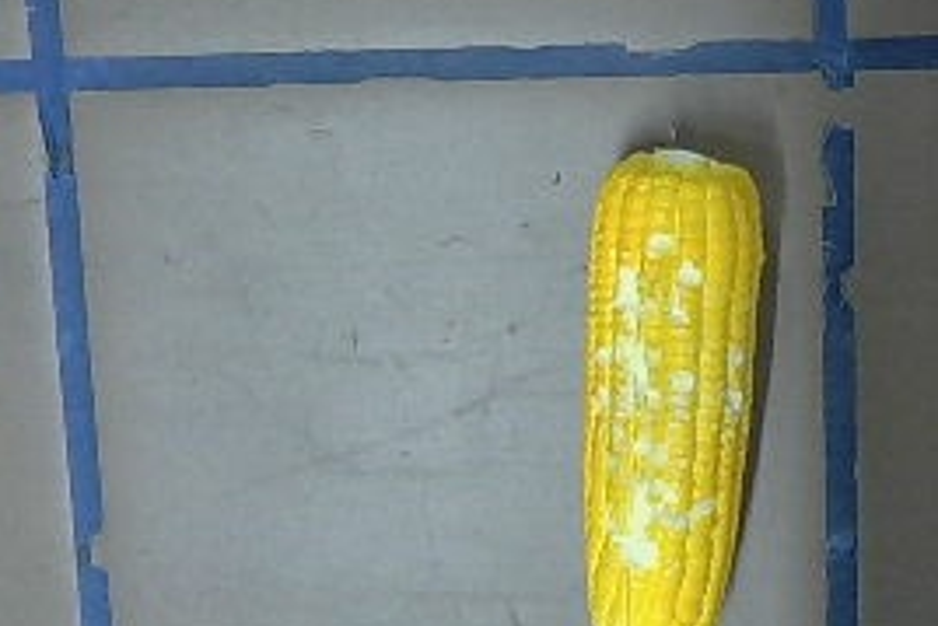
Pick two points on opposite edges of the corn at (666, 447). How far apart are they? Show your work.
Physical span ≈ 4.7 cm
Edge pixels: (584, 441), (748, 453)
Span in pixels = √((748 − 584)² + (453 − 441)²) = 164 px
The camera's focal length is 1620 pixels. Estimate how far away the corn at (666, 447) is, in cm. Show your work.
Depth = focal length × physical span / span in pixels = 1620 × 4.7 / 164 = 46.4 cm
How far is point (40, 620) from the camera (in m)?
0.514
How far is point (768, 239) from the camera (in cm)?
49.1
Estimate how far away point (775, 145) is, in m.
0.486
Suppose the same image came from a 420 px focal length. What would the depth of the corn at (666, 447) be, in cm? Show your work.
Depth = focal length × physical span / span in pixels = 420 × 4.7 / 164 = 12.0 cm
